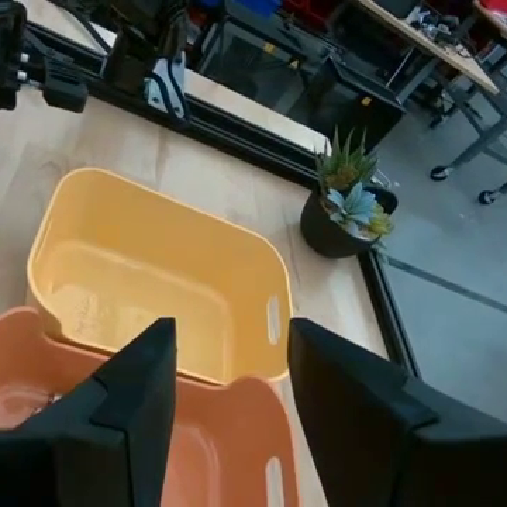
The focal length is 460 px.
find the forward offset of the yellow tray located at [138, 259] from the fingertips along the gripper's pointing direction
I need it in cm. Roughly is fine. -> 29cm in the pointing direction.
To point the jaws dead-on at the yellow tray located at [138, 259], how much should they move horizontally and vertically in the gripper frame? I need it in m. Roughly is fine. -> Aligning the claw with the yellow tray located at [138, 259] in the end effector's frame takes 0.06m to the left and 0.09m down.
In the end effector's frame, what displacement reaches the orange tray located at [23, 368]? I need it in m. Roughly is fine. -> Move the gripper 0.11m to the left, 0.11m down and 0.15m forward.
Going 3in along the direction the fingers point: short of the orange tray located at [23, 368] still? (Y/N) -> Y.
